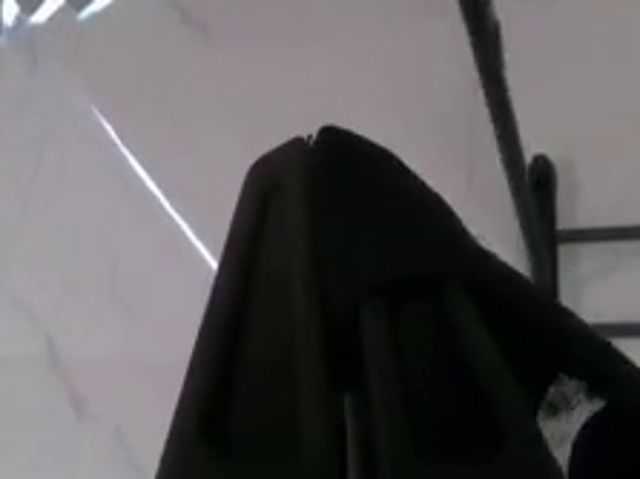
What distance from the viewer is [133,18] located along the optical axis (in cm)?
181.3

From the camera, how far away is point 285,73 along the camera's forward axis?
1629 mm

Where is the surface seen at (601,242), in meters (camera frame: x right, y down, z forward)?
(0.379, 0.002, 1.306)

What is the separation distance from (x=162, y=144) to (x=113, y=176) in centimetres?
10.2

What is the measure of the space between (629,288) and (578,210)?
0.455 feet

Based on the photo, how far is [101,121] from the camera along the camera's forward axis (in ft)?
5.561

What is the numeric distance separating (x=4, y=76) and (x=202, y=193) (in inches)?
23.09

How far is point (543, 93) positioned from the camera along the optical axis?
1.456m

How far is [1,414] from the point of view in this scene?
1434mm

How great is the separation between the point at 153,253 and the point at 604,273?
0.688 metres

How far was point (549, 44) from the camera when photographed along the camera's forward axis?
4.915 ft

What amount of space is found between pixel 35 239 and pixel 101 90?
32.7cm

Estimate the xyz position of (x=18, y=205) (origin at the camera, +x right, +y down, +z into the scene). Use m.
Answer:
(-0.545, -0.062, 1.650)

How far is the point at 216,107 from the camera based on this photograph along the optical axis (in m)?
1.634

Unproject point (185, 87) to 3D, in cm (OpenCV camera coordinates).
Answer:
(-24.7, -27.8, 168.1)

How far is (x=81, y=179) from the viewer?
1.639m

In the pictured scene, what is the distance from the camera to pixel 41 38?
1.864 m
